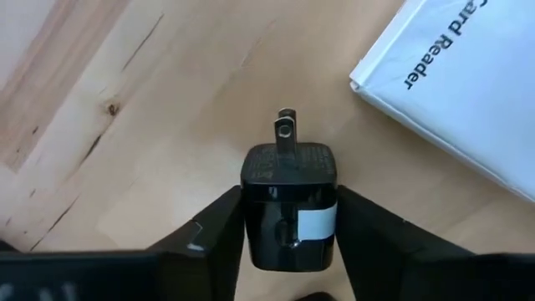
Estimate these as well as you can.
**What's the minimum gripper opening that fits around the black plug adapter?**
3.1 centimeters

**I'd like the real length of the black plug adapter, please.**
5.9 centimeters

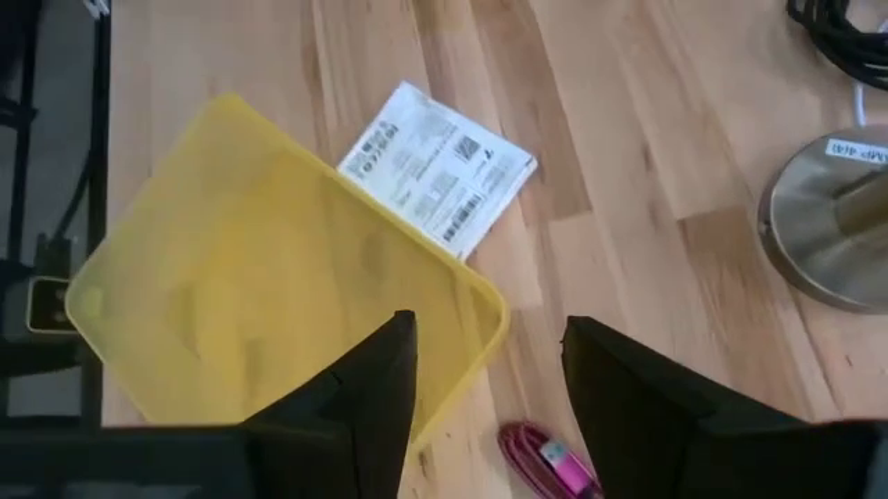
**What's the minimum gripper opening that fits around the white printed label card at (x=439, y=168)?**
8.0 centimeters

